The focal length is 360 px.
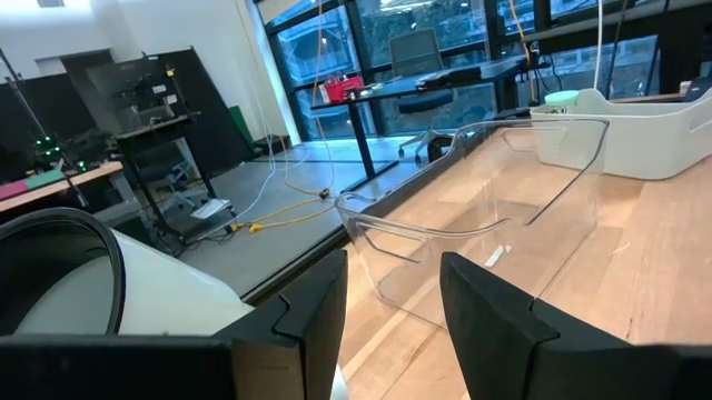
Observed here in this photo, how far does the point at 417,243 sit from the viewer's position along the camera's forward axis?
26.8 cm

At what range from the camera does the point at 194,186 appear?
3.805 meters

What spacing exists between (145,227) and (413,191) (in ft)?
9.082

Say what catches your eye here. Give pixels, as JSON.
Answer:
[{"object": "clear tray", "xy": [488, 211]}]

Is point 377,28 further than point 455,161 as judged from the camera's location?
Yes

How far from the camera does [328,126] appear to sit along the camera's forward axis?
480.0cm

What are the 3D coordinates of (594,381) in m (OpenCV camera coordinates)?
(0.030, 0.023, 0.045)

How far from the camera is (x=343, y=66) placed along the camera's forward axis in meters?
4.312

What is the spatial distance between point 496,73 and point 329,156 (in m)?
2.762

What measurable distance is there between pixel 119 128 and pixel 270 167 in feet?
6.791

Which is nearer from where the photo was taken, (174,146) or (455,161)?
(455,161)

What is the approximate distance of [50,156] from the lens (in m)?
2.702

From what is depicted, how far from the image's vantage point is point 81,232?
0.552ft

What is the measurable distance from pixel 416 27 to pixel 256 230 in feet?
8.401

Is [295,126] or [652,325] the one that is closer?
[652,325]

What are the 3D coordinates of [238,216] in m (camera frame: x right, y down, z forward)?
(-1.135, 0.118, 3.384)

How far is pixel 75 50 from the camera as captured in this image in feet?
12.111

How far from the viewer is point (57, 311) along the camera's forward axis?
0.181 m
